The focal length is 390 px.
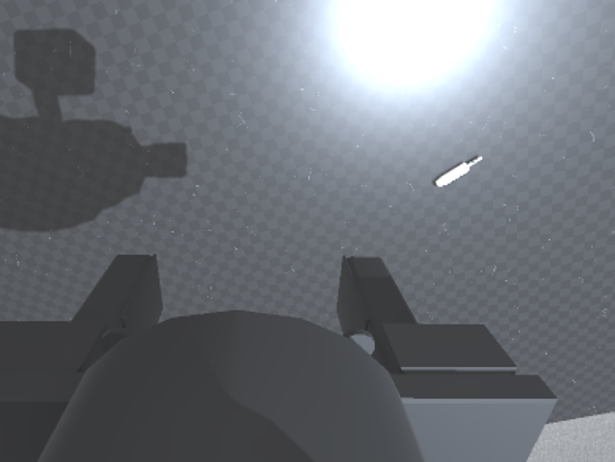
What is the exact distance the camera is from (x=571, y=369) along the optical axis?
1.642 feet

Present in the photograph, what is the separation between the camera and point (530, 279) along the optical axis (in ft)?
1.427

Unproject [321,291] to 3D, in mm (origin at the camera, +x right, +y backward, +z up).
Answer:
(12, -421, -66)

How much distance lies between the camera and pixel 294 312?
0.431 meters

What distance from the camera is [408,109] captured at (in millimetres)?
345

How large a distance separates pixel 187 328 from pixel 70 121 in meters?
0.351

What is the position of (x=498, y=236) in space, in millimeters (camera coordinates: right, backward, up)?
(186, -408, -6)

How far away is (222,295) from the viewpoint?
41.3 centimetres

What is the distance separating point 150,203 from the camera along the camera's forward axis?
0.360 meters

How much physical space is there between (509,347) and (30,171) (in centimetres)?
54.4

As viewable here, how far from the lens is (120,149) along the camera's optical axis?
1.100ft

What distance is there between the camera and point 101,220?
363 millimetres

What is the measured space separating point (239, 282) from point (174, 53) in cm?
22.5
